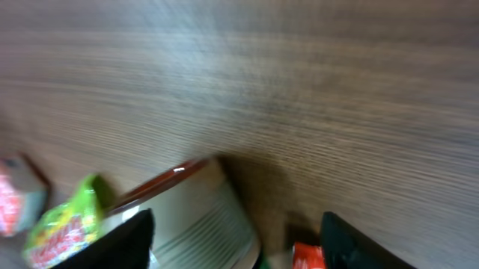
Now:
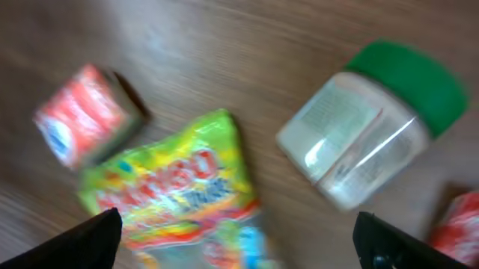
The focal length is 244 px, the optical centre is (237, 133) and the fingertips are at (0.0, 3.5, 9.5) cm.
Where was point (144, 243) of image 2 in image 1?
out of view
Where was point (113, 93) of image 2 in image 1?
[10, 180]
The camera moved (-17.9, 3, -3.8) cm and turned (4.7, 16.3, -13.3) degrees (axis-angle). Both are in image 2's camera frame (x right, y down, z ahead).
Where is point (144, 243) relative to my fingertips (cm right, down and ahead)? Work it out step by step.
In image 1: out of view, so can't triangulate
Depth by eye: about 19.3 cm
Right of the camera = (x - centre x) * depth / focal length = (144 - 237) * 19.3 / 244 = -7.4 cm
Down from the camera = (y - centre y) * depth / focal length = (243 - 133) * 19.3 / 244 = 8.7 cm
From the fingertips = (right, down, depth) - fingertips = (-7.4, 8.7, 19.3) - (0.0, 3.5, 9.5) = (-7.4, 5.2, 9.8) cm
Between the fingers? no
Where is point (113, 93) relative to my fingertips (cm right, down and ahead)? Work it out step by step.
In image 1: (10, 180)
Lens distortion: small
With the camera's turn undone = (10, 180) rotated by (-4.7, -16.3, 13.3) degrees = (-189, 138)
Shift in x = -189 - 113 = -302 px
Pixels from centre = -189 - 237 = -426 px
Depth = (focal length * move right - pixels from centre * move ahead) / shift = (244 * (-17.9) - (-426) * (-3.8)) / (-302) = (-4367.6 - 1618.8) / (-302) = -5986.4 / (-302) = 19.8 cm
Right of the camera = (x - centre x) * depth / focal length = (113 - 237) * 19.8 / 244 = -10.1 cm
Down from the camera = (y - centre y) * depth / focal length = (93 - 133) * 19.8 / 244 = -3.2 cm
From the fingertips = (right, down, depth) - fingertips = (-10.1, -3.2, 19.8) - (0.0, 3.5, 9.5) = (-10.1, -6.7, 10.3) cm
Between the fingers? no
